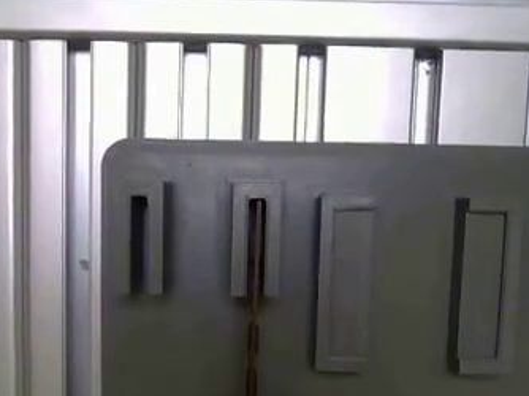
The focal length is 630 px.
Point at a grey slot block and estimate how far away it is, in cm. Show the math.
Position in the image: (346, 214)
Endpoints: (341, 371), (348, 195)
Size in pixels = √((348 − 341)² + (371 − 195)²) = 176 px
Actual size ≈ 5.7 cm
Depth = focal length × actual size ÷ size in pixels = 630 × 5.7 ÷ 176 = 20.4 cm
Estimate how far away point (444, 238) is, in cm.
20.9
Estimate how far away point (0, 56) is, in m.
0.214
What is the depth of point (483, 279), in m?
0.204
